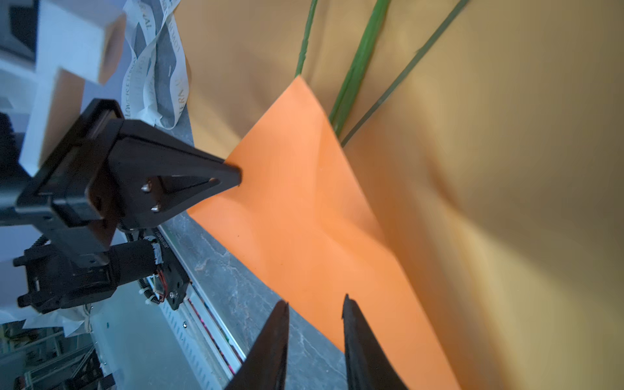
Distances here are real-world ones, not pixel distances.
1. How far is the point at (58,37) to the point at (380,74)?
That's roughly 180 millimeters.
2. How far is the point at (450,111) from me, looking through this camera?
147 millimeters, roughly.
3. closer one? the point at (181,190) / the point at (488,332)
Closer: the point at (488,332)
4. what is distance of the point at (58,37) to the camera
I'd estimate 92 millimeters.
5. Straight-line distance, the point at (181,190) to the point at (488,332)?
Estimated: 241 millimeters.
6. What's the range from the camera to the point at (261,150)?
About 171 millimeters.
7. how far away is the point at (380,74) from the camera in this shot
It's 172 millimeters away.
